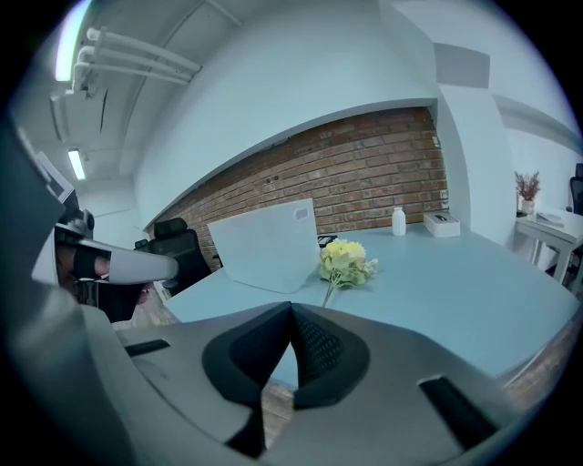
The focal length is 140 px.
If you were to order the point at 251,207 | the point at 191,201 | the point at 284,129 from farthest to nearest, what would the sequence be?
the point at 191,201, the point at 251,207, the point at 284,129

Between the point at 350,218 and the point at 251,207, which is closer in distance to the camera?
the point at 350,218

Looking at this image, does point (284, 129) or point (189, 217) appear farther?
point (189, 217)

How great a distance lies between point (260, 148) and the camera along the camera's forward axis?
0.841m

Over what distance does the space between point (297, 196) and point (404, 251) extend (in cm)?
67.7

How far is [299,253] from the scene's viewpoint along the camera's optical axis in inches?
14.82

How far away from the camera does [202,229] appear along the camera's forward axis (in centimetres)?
144.6

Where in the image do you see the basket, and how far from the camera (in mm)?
[267, 244], 331 mm

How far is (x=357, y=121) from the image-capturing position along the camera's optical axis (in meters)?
0.604

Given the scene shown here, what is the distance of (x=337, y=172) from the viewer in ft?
2.423

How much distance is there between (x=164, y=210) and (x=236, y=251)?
2.318m

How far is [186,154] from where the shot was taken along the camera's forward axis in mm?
1083

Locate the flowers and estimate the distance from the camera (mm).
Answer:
[345,262], 315 mm

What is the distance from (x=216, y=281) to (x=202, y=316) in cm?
21.4

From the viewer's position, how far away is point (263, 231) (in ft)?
1.056

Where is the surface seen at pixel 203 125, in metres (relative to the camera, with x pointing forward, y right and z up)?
(0.895, -0.758, 0.941)

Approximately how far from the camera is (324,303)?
0.948ft

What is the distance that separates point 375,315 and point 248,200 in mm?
1065

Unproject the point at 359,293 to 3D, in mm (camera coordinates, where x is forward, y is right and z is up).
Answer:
(285, 163, -144)
